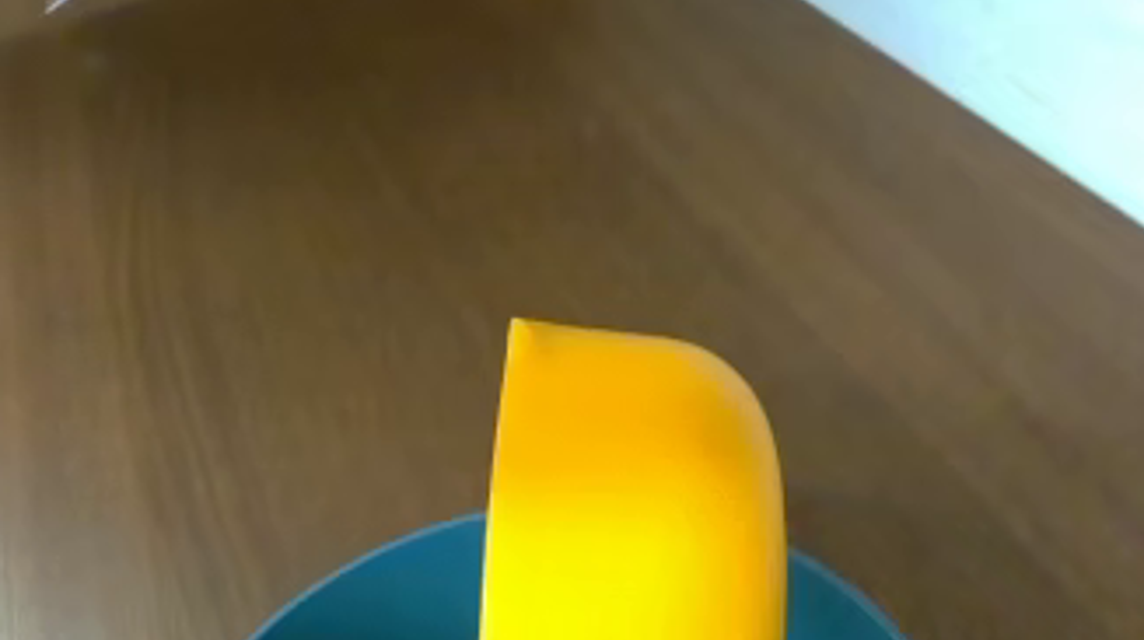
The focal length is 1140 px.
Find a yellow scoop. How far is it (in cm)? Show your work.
Location: (634, 533)
Edge pixels: (486, 596), (782, 616)
Size in pixels = sqrt((782 - 486)**2 + (616 - 596)**2) = 297 px
Real size ~ 3.1 cm
Depth = focal length * real size / size in pixels = 1140 * 3.1 / 297 = 11.9 cm
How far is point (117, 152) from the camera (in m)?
0.677
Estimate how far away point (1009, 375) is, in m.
0.429
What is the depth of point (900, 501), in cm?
39.5
